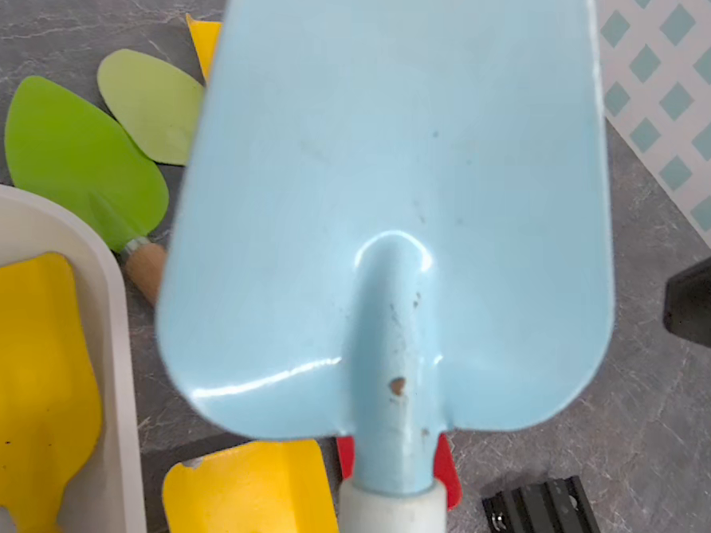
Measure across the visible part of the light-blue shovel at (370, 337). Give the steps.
Actual size ≈ 6.8 cm
Opposite edges: (159, 337), (608, 337)
Size in the image = 608 - 159 = 449 px
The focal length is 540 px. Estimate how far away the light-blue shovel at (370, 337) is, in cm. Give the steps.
Distance from the camera = focal length × actual size / size in the image = 540 × 6.8 / 449 = 8.2 cm
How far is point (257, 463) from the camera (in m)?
0.239
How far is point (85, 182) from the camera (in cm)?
28.7
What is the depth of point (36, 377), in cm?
22.0
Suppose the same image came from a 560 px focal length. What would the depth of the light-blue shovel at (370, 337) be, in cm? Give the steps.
Distance from the camera = focal length × actual size / size in the image = 560 × 6.8 / 449 = 8.5 cm
